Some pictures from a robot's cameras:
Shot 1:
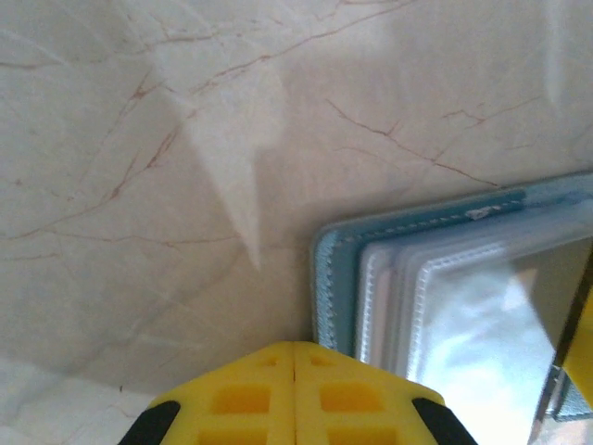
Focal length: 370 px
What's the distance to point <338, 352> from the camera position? 8.3 cm
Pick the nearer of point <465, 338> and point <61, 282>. point <61, 282>
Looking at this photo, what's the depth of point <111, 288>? 7.4 cm
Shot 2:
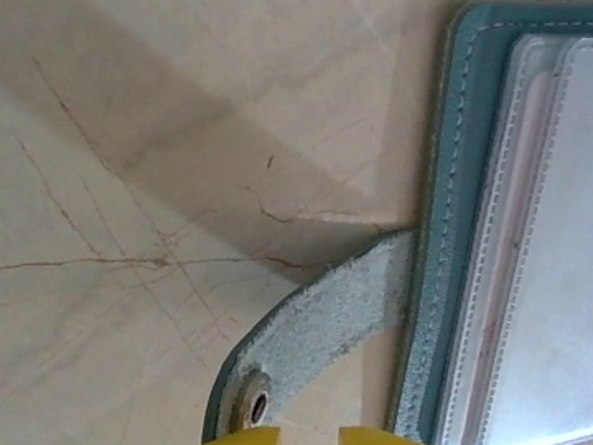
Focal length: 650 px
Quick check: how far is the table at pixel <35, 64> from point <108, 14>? 1.2 cm
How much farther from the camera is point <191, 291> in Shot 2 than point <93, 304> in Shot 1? 3.9 cm
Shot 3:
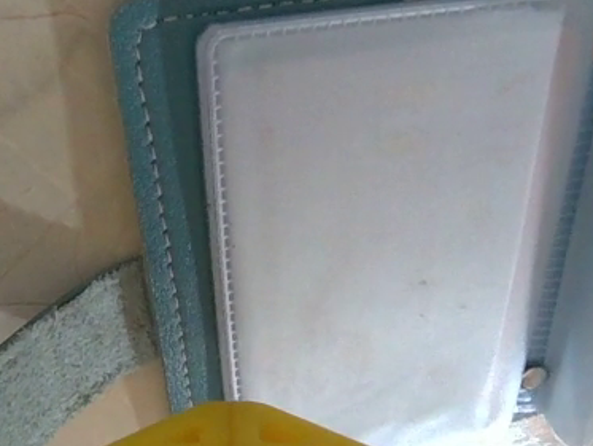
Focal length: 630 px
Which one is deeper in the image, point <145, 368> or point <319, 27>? point <145, 368>
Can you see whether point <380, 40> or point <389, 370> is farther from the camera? point <389, 370>
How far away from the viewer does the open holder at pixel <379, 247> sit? 10.4 cm
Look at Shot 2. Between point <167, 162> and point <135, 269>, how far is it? 2.0 cm
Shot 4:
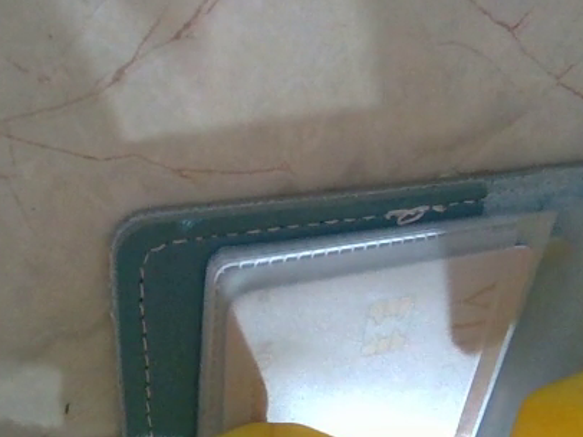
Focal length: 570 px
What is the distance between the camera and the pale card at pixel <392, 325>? 9.1 cm
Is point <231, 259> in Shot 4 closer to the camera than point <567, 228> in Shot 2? yep
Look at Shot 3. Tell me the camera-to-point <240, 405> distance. 8.8 cm
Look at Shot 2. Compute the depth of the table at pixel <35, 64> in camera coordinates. 8.9 cm
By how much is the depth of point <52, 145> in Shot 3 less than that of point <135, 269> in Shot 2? 2.1 cm
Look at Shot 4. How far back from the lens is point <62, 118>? 6.1 cm
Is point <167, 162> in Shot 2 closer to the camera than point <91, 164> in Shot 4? nope
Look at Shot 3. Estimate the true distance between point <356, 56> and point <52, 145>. 4.5 cm
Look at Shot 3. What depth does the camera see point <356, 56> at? 8.8 cm
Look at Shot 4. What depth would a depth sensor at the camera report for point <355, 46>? 7.3 cm
